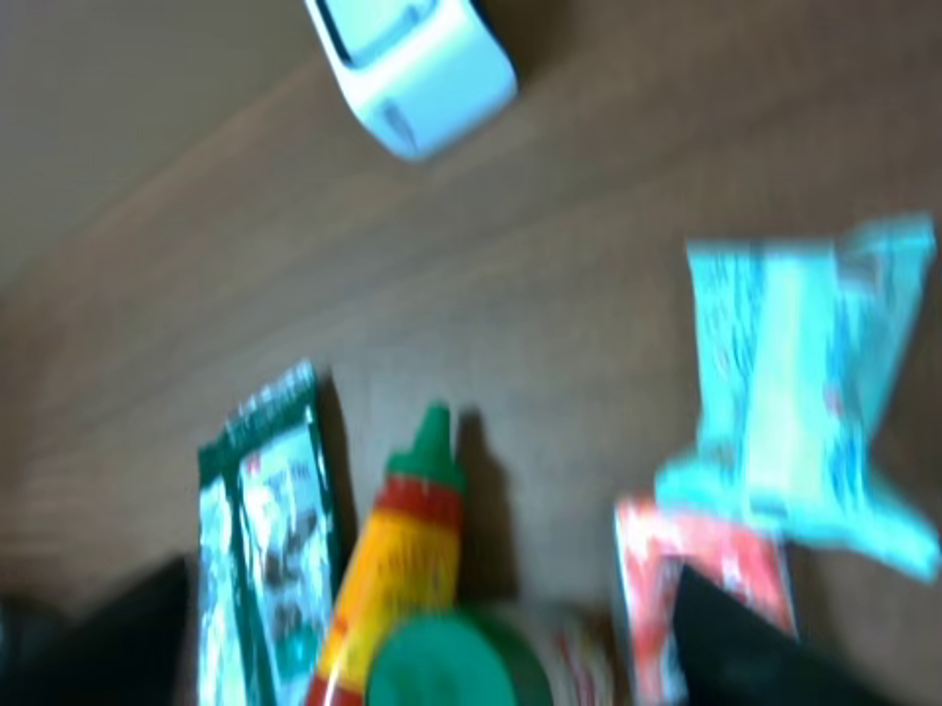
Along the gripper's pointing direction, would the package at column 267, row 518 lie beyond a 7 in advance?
yes
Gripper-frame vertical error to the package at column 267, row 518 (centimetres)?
down: 17.9 cm
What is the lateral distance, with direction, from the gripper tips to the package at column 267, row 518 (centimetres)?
left: 9.9 cm
